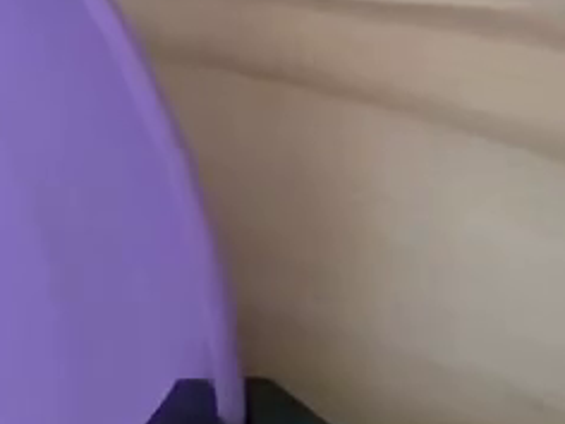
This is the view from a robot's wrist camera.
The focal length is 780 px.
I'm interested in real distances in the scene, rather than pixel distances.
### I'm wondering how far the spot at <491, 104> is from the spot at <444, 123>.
0.2 in

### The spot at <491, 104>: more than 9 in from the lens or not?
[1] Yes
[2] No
[2]

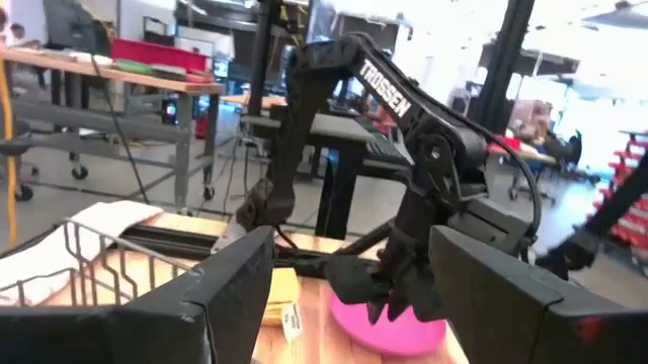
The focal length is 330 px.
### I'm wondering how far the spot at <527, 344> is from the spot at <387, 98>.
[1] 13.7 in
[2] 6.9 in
[1]

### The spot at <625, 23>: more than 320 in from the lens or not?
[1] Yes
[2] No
[2]

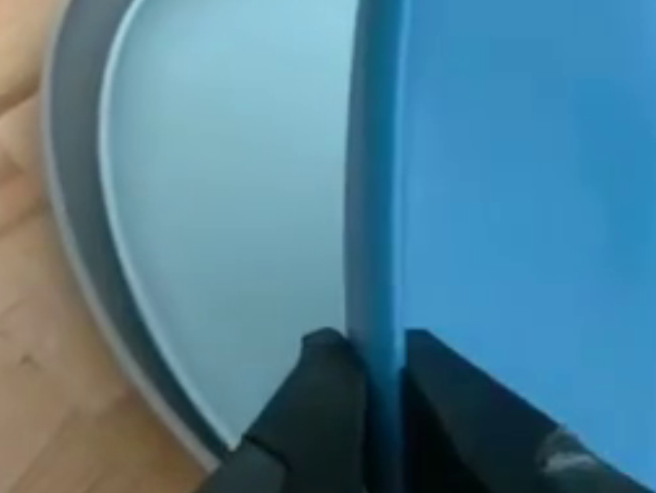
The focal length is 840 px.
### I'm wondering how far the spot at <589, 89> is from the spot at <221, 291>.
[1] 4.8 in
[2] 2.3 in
[1]

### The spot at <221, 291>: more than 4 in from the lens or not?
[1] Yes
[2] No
[1]

